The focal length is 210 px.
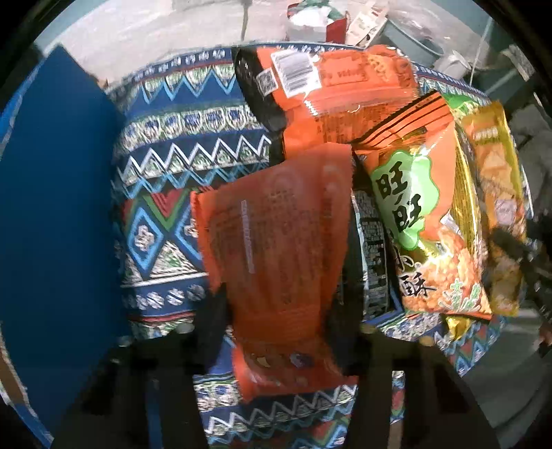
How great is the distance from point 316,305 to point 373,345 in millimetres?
35

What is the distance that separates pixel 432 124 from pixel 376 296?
113 millimetres

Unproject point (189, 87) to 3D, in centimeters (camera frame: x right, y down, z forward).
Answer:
(-7.4, -12.6, 14.2)

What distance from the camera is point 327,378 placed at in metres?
0.096

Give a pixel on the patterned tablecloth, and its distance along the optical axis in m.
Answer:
(179, 145), 0.137 m

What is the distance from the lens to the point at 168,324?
0.387 ft

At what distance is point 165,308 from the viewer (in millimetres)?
119

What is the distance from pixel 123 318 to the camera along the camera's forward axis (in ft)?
0.379

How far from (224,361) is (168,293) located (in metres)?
0.059

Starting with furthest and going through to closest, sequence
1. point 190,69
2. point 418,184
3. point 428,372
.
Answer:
point 190,69
point 418,184
point 428,372

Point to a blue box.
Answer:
(59, 225)

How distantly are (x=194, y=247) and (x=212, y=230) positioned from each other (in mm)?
24

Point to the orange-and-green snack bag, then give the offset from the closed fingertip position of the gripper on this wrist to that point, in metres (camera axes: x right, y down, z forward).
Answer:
(424, 221), offset (0.090, -0.041, -0.027)

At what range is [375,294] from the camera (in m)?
0.121

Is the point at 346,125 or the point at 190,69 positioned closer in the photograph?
the point at 346,125

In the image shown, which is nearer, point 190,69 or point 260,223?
point 260,223

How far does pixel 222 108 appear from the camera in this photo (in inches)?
5.85

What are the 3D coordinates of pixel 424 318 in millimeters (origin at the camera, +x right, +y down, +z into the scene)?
(140, 81, 150)

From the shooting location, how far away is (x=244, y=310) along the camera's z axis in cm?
10.5

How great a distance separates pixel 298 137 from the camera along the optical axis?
11.8 cm

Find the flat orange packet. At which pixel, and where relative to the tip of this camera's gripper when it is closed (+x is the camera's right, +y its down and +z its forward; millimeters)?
(276,249), offset (1, -27, -30)
